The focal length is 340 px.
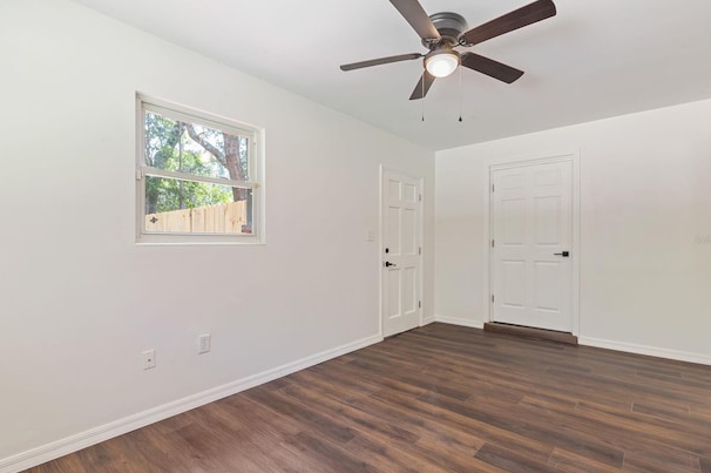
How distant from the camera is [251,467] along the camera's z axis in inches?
69.8

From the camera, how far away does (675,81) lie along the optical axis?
277 centimetres

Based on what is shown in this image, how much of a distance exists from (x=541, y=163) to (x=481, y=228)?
1.05 meters

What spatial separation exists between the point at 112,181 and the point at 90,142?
0.23 meters

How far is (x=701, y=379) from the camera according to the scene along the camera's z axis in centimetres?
277

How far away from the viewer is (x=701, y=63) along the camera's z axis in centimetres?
249

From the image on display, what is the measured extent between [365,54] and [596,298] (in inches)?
136

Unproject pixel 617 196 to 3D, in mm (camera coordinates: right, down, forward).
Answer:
(2767, -420, 3580)

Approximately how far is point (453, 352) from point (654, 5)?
3.05 meters

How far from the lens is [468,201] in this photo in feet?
15.4

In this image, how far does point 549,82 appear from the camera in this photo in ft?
9.21

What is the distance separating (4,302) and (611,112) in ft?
16.2

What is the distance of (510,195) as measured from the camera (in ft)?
14.2

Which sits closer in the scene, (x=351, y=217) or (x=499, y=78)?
(x=499, y=78)

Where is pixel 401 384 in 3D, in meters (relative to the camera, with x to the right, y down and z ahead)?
(0.38, 1.20, 2.77)

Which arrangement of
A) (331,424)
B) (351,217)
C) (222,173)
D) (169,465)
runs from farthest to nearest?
1. (351,217)
2. (222,173)
3. (331,424)
4. (169,465)

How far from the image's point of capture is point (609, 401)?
7.89 feet

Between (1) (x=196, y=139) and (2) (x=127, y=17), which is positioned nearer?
(2) (x=127, y=17)

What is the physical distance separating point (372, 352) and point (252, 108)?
2.59 metres

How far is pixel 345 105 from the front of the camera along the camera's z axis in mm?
3342

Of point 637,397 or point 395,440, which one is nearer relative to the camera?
point 395,440

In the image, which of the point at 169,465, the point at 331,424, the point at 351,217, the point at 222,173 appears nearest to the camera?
the point at 169,465

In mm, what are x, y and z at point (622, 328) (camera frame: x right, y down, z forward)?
(2798, 959, 3544)
